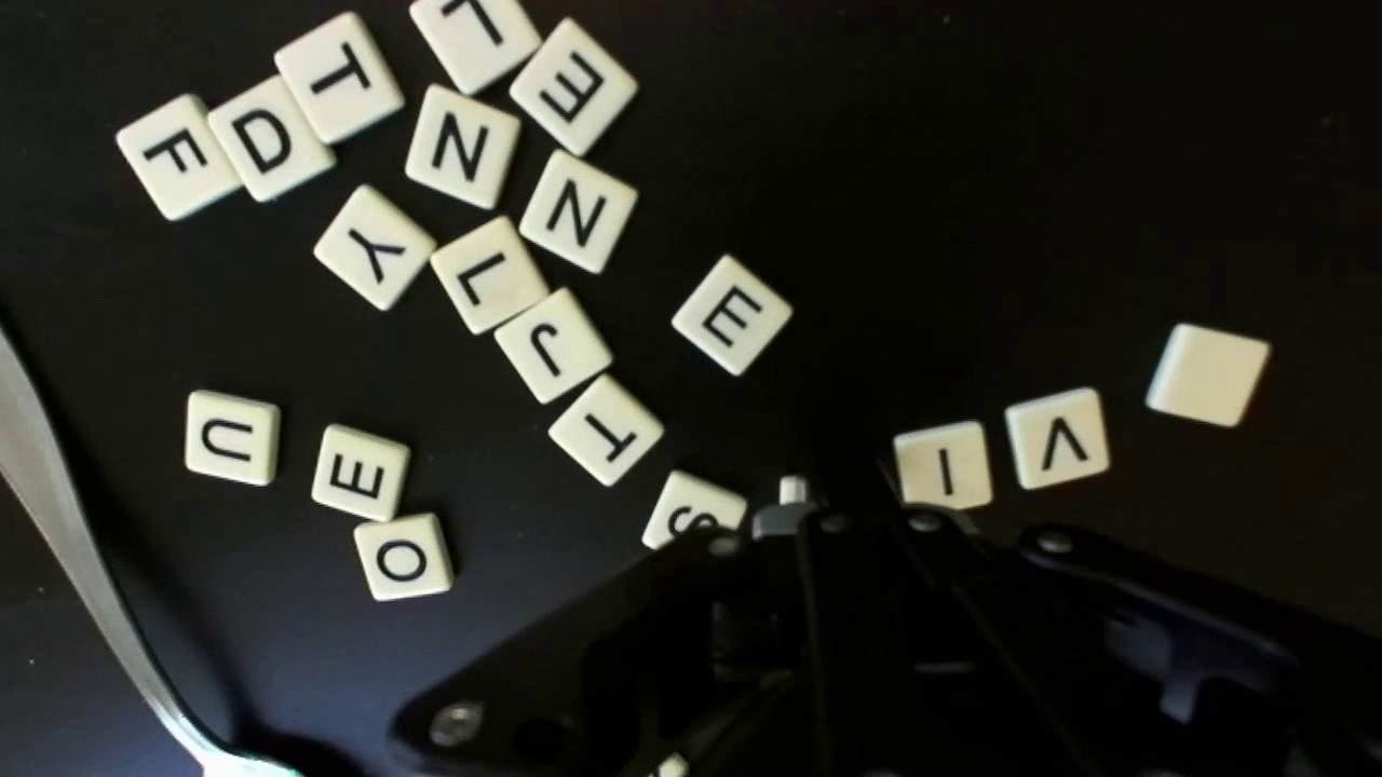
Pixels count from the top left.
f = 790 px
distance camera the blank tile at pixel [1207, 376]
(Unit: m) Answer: The camera is 0.167 meters from the blank tile at pixel [1207, 376].
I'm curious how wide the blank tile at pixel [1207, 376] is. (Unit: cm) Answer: It measures about 2.1 centimeters.
